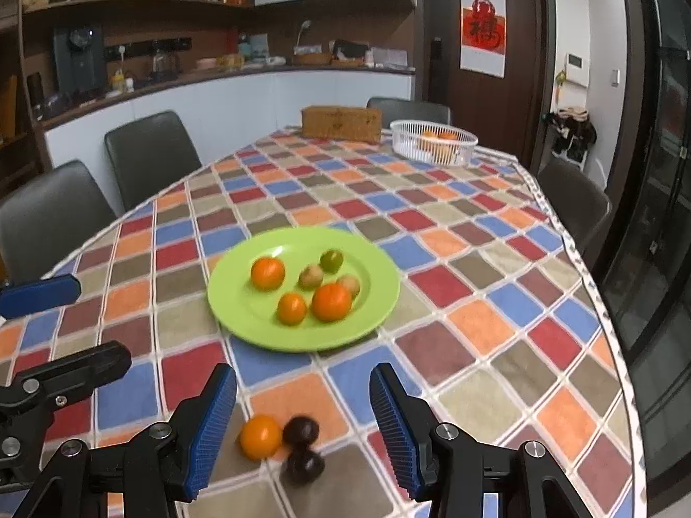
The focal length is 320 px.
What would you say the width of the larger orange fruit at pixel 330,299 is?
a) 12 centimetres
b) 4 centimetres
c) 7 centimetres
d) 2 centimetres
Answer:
b) 4 centimetres
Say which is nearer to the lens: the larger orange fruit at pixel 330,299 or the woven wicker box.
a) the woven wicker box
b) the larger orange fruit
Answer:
b) the larger orange fruit
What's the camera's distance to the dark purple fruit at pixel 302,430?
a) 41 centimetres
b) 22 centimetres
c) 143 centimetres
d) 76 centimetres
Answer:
b) 22 centimetres
